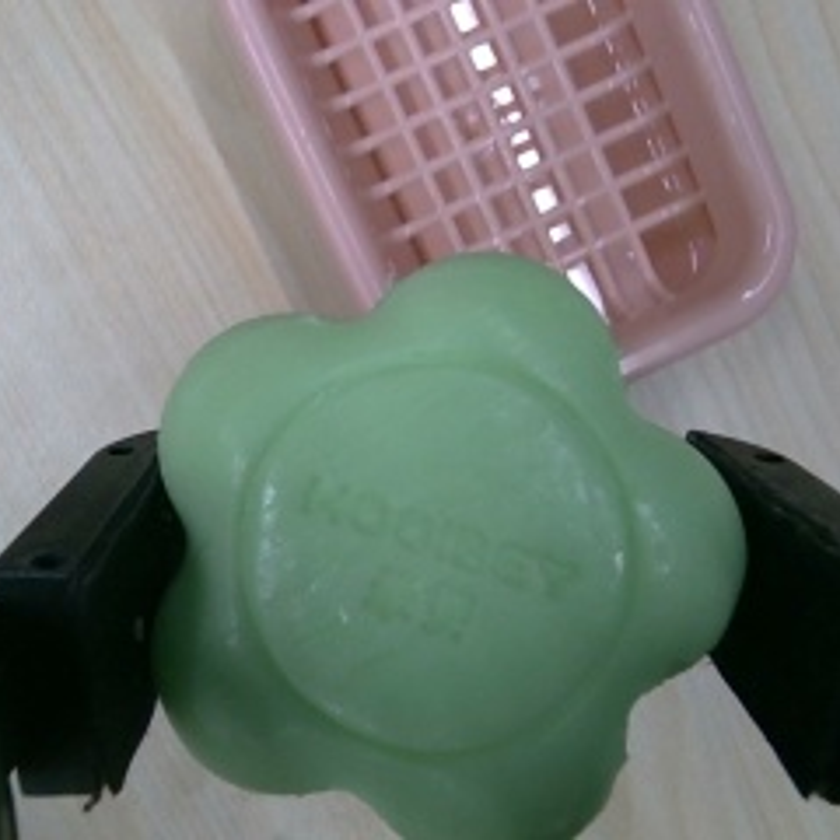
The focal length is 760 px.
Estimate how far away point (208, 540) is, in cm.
7.7
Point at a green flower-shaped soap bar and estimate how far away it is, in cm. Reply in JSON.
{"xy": [449, 561], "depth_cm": 7.0}
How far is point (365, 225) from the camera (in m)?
0.142
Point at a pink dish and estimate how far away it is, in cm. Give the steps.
Position in the image: (698, 278)
Edges: (309, 187), (778, 187)
Apparent size = 778 - 309 = 469 px
True size ≈ 8.9 cm
Depth = focal length × true size / apparent size = 760 × 8.9 / 469 = 14.4 cm
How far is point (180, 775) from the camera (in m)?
0.182
